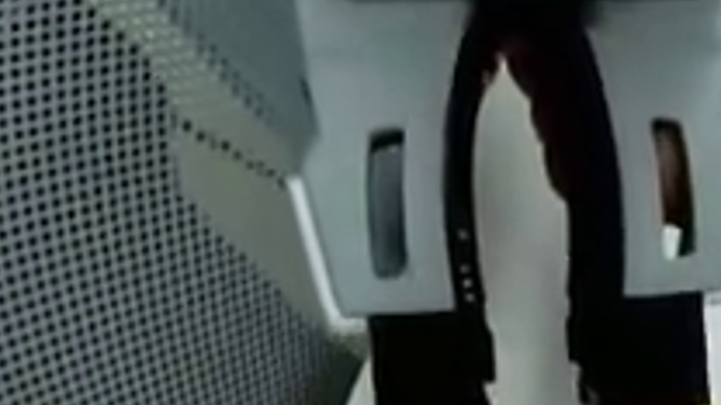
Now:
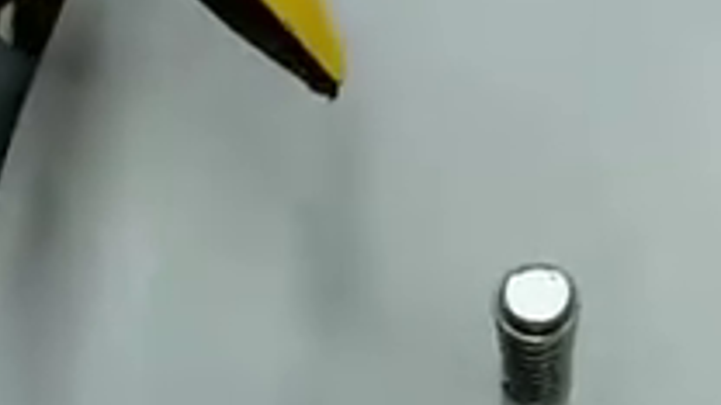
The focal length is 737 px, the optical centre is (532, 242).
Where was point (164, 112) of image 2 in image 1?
hidden
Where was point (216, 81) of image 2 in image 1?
hidden
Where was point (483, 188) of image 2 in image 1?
out of view
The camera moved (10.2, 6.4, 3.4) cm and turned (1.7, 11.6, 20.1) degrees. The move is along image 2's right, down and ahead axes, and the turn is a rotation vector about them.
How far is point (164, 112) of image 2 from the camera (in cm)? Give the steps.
Same point in image 1: hidden, so can't triangulate
Estimated depth ≈ 21.8 cm
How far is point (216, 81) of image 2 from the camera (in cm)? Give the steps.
Same point in image 1: hidden, so can't triangulate
Estimated depth ≈ 22.3 cm
